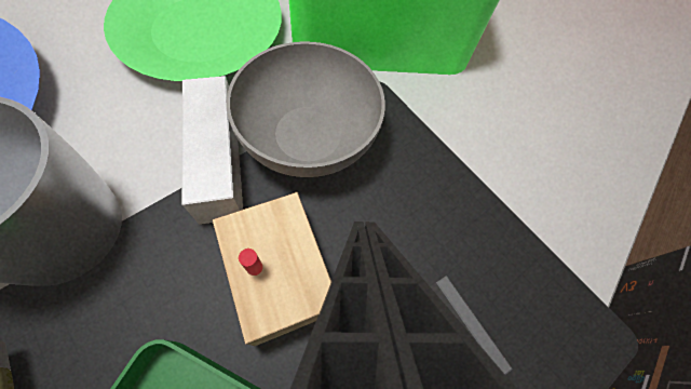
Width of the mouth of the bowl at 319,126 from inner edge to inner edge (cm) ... 10.3
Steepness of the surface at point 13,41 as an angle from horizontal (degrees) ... 29
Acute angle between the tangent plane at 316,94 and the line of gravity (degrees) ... 54
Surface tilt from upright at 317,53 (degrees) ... 6
